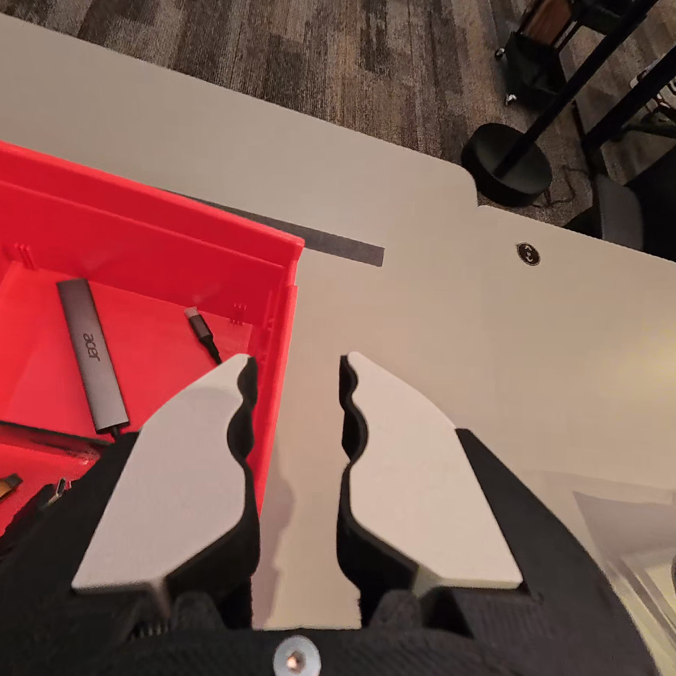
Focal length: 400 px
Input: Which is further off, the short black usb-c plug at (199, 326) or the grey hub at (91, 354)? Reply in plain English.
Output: Farther: the short black usb-c plug
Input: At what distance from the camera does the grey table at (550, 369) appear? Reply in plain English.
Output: Roughly 48.0cm from the viewpoint.
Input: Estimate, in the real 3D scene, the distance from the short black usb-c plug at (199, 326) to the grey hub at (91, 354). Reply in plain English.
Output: It comes to 7.8cm.
